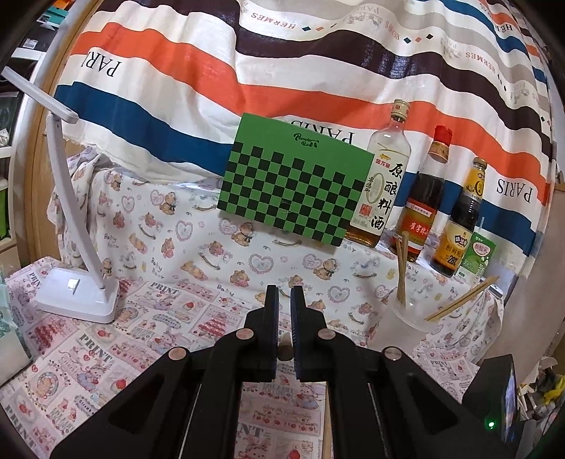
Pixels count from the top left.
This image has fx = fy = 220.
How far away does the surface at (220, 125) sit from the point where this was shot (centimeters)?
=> 30.3
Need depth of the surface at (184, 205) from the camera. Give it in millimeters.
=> 303
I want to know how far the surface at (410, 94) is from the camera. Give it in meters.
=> 0.284
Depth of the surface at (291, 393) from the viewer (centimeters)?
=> 19.6
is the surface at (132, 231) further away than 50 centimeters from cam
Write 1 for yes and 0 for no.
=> 0
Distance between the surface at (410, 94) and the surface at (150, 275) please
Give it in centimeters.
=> 57.7
